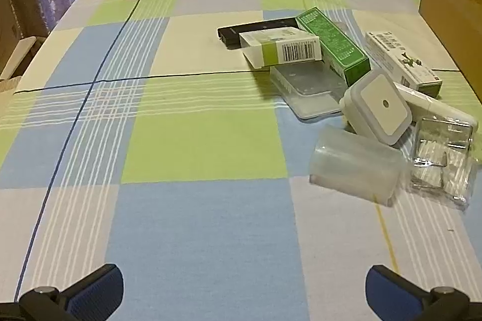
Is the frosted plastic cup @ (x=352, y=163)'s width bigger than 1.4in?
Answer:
yes
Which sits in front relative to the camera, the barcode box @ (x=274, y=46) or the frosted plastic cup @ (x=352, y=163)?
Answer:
frosted plastic cup
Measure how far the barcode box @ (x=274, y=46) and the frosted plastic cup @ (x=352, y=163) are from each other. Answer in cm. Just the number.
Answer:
14.2
